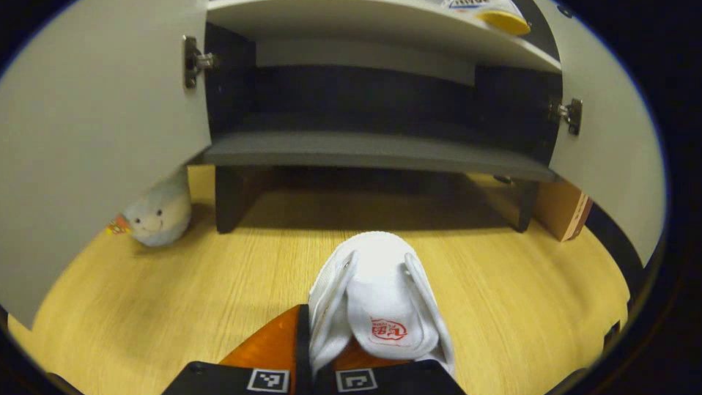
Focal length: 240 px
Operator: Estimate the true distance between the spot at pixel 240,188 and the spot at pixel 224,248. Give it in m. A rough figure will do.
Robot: 0.09 m.
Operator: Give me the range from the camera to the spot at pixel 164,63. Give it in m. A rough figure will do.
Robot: 0.10 m.
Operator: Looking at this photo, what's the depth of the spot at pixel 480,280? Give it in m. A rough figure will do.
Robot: 0.23 m.
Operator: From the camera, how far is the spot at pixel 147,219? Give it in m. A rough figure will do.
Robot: 0.18 m.
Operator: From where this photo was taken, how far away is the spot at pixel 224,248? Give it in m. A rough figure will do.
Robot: 0.24 m.
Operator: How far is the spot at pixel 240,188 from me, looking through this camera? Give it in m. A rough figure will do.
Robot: 0.29 m.
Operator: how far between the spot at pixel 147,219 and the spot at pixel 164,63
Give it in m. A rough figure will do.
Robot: 0.19 m.
